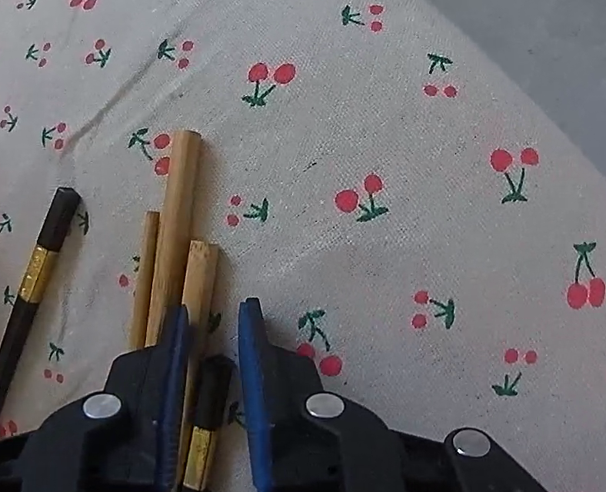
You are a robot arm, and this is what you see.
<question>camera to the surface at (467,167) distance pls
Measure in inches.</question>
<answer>5 in.</answer>
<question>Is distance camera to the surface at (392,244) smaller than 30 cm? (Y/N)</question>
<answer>Y.</answer>
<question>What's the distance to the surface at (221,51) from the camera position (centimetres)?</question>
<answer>14 cm.</answer>
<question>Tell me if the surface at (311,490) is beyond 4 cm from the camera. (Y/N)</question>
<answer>Y.</answer>
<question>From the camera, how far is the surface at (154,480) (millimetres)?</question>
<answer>67 mm.</answer>
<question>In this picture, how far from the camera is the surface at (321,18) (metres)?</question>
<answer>0.13 m.</answer>
